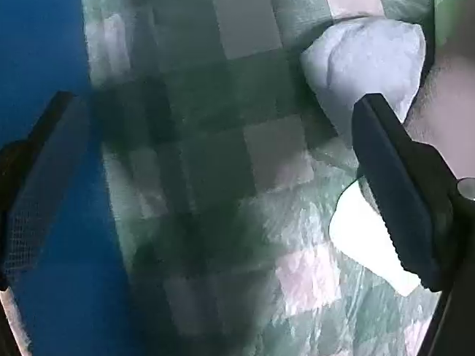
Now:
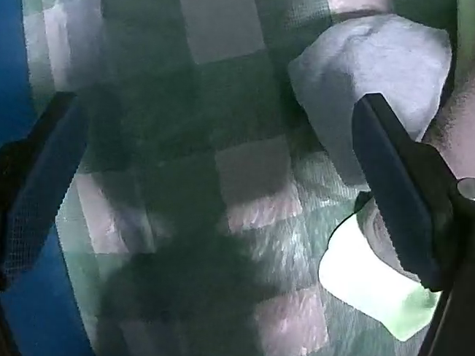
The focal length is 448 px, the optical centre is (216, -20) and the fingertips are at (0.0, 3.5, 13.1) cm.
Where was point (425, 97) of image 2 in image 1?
[405, 75]
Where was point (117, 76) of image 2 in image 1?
[166, 69]
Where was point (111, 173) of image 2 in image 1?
[161, 147]
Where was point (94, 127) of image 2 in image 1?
[145, 111]
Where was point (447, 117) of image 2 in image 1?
[426, 95]
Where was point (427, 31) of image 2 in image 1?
[406, 25]
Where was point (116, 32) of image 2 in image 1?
[165, 35]
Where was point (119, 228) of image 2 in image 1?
[166, 193]
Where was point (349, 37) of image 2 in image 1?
[346, 31]
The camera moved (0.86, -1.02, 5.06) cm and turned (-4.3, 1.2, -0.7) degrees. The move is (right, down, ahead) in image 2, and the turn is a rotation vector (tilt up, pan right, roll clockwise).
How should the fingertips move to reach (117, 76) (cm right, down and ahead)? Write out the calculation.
Match in image 1: (166, 69)
Lens distortion: small
Without the rotation = (166, 69) rotated by (4.3, -1.2, 0.7) degrees = (156, 34)
Shift in y = 34 − 76 = -42 px
Pixels from centre = 34 − (-20) = 54 px
Depth = (focal length × move down − pixels from centre × move ahead) / shift = (448 × (-1.02) − 54 × 5.06) / (-42) = (-456.96 − 273.24) / (-42) = -730.2 / (-42) = 17.4 cm
Right of the camera ≈ -4.0 cm
Down from the camera ≈ 3.9 cm
From the fingertips = (right, down, depth) − fingertips = (-4.0, 3.9, 17.4) − (0.0, 3.5, 13.1) = (-4.0, 0.4, 4.3) cm
Between the fingers? no
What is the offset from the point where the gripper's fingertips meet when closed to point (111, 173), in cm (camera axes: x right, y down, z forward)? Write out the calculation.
Match in image 1: (161, 147)
Lens distortion: too large to triangulate
Depth ≈ 16.2 cm
Right of the camera ≈ -4.2 cm
Down from the camera ≈ 7.7 cm
From the fingertips = (right, down, depth) − fingertips = (-4.2, 7.7, 16.2) − (0.0, 3.5, 13.1) = (-4.2, 4.2, 3.1) cm
Between the fingers? no
